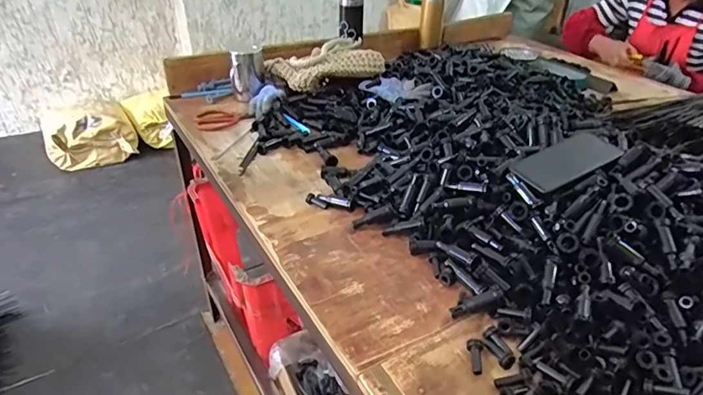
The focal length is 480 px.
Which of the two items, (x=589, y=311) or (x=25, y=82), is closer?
(x=589, y=311)

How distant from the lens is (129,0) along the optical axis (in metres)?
2.287

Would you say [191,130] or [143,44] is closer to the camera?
[191,130]

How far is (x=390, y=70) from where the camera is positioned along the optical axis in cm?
111.7

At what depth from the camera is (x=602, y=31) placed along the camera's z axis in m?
1.518

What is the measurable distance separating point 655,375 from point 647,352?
0.073 feet

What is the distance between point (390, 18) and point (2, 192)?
208.4 centimetres

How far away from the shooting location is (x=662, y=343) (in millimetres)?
489

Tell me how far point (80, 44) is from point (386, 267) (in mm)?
2491

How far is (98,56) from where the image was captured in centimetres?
244.6

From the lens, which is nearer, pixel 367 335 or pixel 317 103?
pixel 367 335

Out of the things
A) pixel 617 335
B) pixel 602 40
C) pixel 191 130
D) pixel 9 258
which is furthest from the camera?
pixel 9 258

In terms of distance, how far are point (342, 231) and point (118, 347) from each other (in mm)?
1043

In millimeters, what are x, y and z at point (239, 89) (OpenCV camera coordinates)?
(-258, -250, 1101)

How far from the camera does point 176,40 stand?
2625 mm

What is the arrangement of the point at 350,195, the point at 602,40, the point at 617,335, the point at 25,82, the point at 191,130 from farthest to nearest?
the point at 25,82
the point at 602,40
the point at 191,130
the point at 350,195
the point at 617,335

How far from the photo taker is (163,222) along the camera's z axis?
1.768 meters

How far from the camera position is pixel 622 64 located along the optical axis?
1364 millimetres

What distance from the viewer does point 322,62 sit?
3.420ft

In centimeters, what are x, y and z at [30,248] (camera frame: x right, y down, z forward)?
(-114.1, 18.2, 169.4)

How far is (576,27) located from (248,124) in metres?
1.174

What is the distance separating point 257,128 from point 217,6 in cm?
174.6

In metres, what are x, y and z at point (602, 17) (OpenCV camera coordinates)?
(0.799, -0.575, 1.519)
